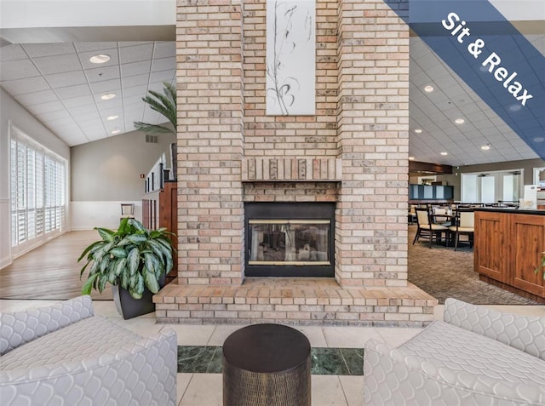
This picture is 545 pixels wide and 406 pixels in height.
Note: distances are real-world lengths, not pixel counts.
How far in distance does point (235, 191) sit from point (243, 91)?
941 mm

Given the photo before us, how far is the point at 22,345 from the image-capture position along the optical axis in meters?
1.26

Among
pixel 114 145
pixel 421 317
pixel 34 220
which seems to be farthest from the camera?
pixel 114 145

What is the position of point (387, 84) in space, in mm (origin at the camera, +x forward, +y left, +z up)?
(2469, -997, 1023)

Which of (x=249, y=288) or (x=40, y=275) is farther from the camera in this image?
(x=40, y=275)

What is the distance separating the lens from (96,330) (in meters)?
1.35

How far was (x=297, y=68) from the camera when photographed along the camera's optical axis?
2643 mm

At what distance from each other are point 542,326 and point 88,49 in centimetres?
533

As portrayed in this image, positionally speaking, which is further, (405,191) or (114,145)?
(114,145)

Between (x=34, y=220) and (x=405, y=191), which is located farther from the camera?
(x=34, y=220)

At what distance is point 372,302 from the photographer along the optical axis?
2262mm

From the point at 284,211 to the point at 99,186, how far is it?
847 cm

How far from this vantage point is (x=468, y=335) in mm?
1333

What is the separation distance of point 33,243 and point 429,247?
7969mm

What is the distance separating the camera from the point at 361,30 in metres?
2.45

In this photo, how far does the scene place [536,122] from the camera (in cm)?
684

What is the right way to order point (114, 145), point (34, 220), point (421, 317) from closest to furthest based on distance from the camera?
1. point (421, 317)
2. point (34, 220)
3. point (114, 145)

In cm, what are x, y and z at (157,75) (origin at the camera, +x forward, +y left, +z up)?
(543, 218, 243)

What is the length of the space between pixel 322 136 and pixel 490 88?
17.7 ft

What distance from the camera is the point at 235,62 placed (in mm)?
2496

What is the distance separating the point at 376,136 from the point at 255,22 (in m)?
1.55

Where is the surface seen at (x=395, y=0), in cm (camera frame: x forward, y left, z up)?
(244, -105, 173)

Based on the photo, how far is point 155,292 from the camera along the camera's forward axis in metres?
2.28
